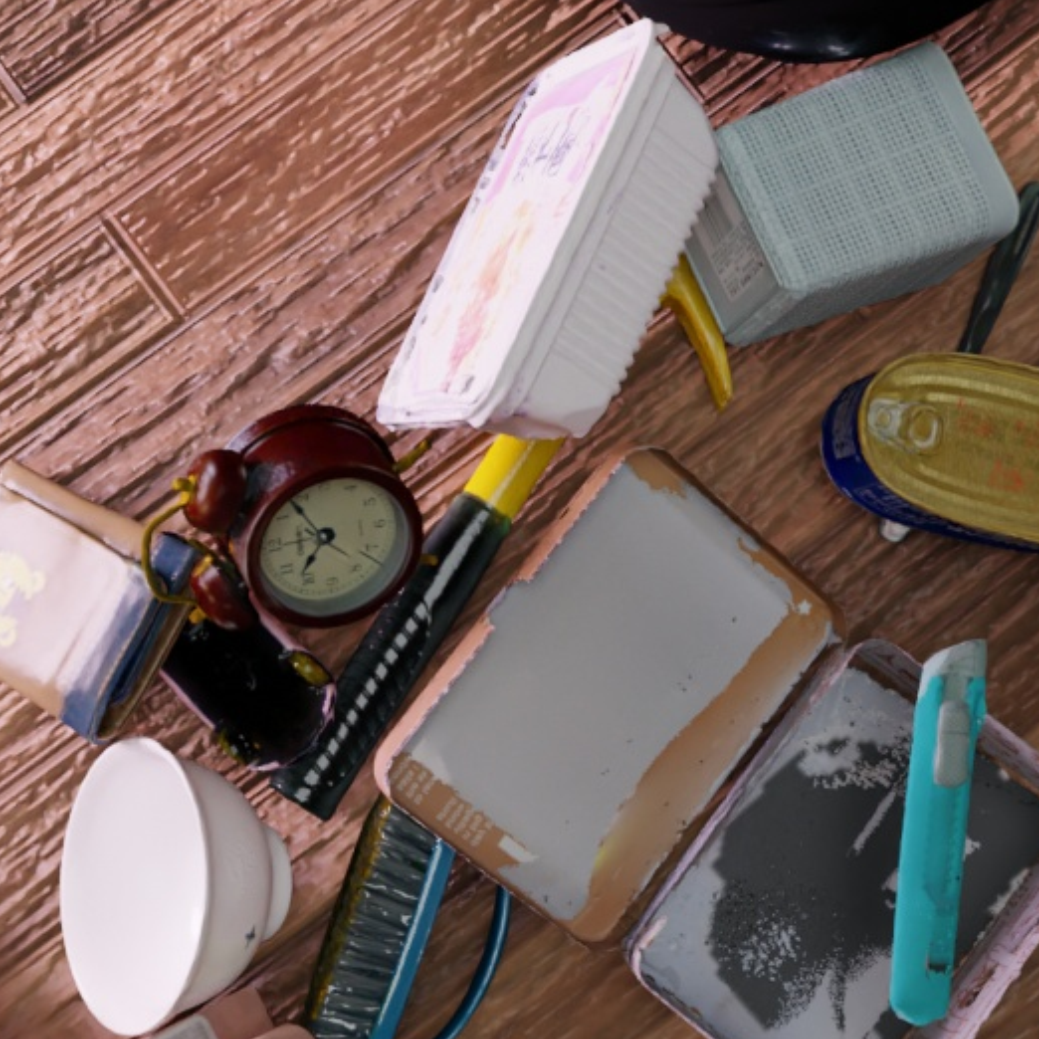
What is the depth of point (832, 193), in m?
0.734
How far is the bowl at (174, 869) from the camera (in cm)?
75.6
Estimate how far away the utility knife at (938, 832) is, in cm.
70.9
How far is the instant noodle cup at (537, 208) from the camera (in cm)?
74.2
